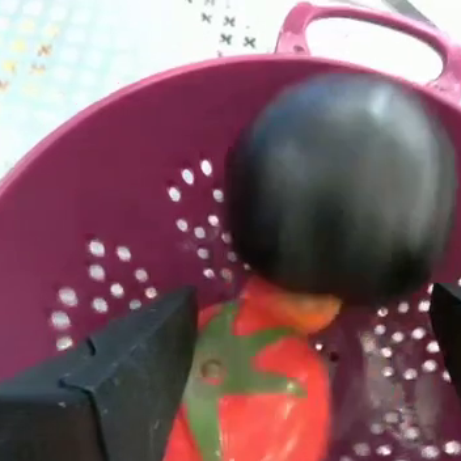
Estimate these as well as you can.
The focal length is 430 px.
how much distance between gripper fingers and the purple perforated bowl at x=39, y=249
(in mm) Tell me briefly.
Around 73 millimetres to the purple perforated bowl at x=39, y=249.
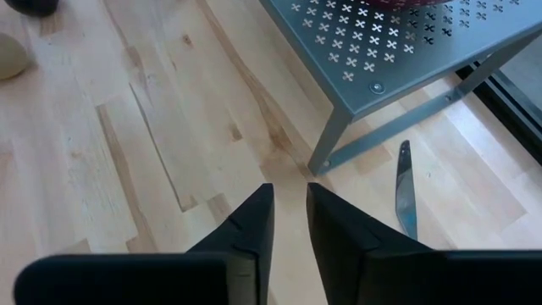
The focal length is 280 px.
how much distance between gripper fingers and the stand at x=406, y=42
(in mm) Tell me briefly.
Around 137 millimetres to the stand at x=406, y=42.
